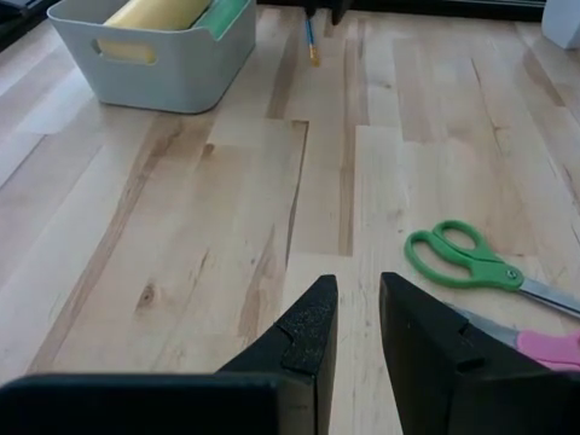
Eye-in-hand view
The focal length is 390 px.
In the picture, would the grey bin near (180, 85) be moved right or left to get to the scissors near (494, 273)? Right.
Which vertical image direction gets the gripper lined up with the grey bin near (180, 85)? Up.
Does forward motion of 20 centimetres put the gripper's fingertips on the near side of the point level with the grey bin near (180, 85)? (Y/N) Y.
